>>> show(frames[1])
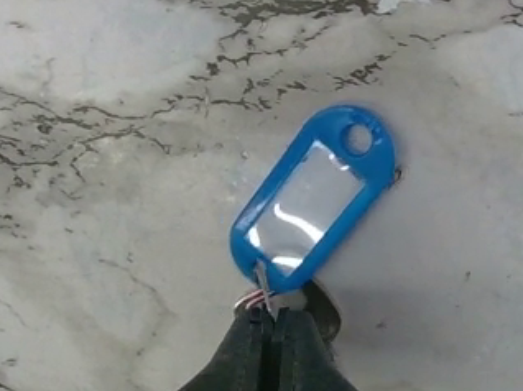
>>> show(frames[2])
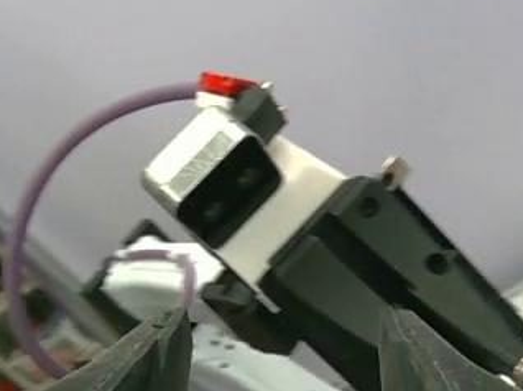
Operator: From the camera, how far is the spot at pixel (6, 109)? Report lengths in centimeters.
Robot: 71.7 cm
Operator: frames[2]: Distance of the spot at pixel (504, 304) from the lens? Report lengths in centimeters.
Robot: 26.0 cm
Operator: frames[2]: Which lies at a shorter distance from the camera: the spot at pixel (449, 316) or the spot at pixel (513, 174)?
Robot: the spot at pixel (449, 316)
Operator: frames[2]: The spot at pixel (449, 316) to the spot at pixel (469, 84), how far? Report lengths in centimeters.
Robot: 56.5 cm
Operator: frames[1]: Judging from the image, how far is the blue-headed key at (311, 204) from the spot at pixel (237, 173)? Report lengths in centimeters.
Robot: 1.9 cm
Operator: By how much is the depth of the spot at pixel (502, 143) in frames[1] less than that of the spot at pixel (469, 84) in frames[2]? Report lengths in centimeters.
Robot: 59.6 cm
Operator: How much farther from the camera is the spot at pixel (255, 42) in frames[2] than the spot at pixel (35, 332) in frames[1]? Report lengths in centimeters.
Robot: 52.1 cm
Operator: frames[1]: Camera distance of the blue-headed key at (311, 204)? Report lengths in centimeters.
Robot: 14.4 cm
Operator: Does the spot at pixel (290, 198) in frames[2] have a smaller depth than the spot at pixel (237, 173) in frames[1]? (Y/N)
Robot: N
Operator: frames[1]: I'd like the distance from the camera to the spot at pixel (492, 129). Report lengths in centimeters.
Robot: 13.2 cm
